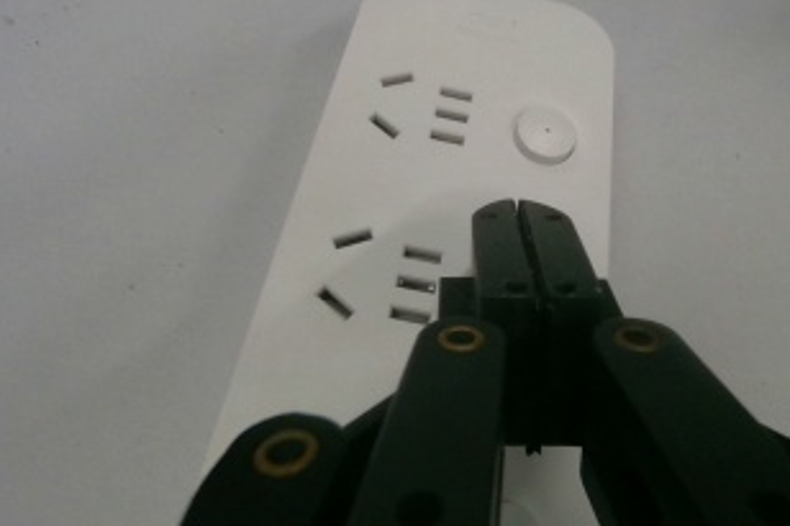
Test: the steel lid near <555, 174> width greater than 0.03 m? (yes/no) I don't see the steel lid anywhere in the frame.
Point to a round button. <545, 134>
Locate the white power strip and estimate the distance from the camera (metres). <455, 203>, 0.12 m
